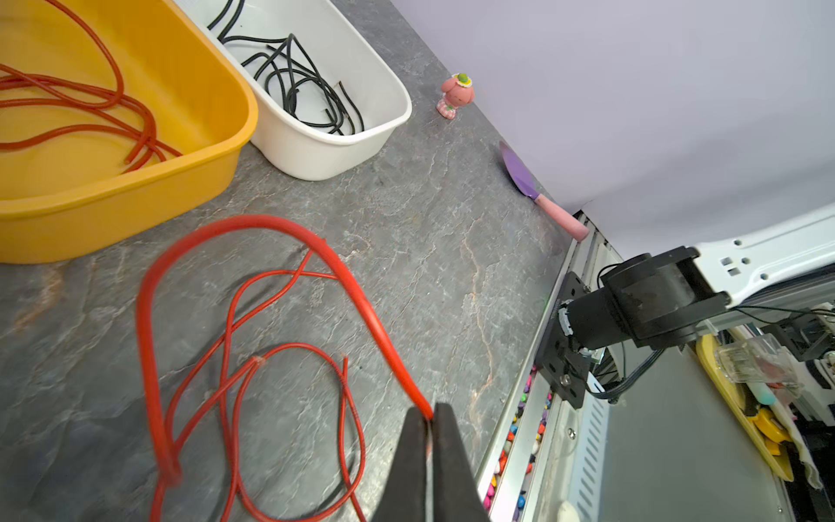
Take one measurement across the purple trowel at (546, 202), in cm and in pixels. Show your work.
Actual span ≈ 18.9 cm
Edge pixels: (502, 156), (582, 239)
Apparent span = √((582 - 502)² + (239 - 156)²) = 115 px
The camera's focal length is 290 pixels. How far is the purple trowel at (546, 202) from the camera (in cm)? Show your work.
Depth = focal length × actual span / apparent span = 290 × 18.9 / 115 = 47.7 cm
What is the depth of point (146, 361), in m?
0.16
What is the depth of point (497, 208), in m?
0.44
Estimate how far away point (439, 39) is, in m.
0.60
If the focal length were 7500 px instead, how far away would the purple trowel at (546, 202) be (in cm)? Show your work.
Depth = focal length × actual span / apparent span = 7500 × 18.9 / 115 = 1232.6 cm
